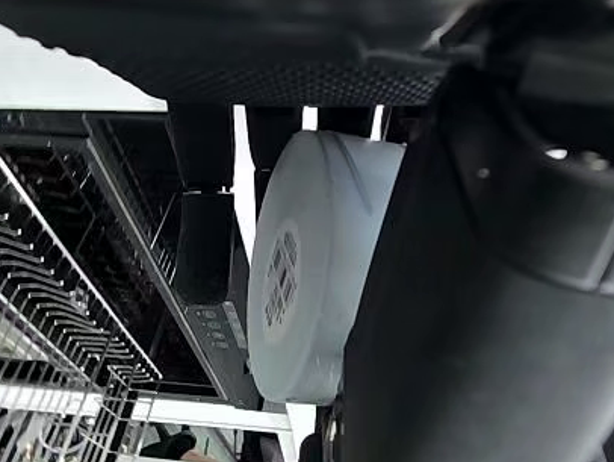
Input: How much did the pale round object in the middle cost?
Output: Can't tell from the photo.
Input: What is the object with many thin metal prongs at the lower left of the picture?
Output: It is a wire rack, like the kind used in a dishwasher.
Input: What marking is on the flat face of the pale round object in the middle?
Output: It has a patch of small dark printed marks.
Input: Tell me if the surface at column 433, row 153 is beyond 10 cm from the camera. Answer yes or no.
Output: No.
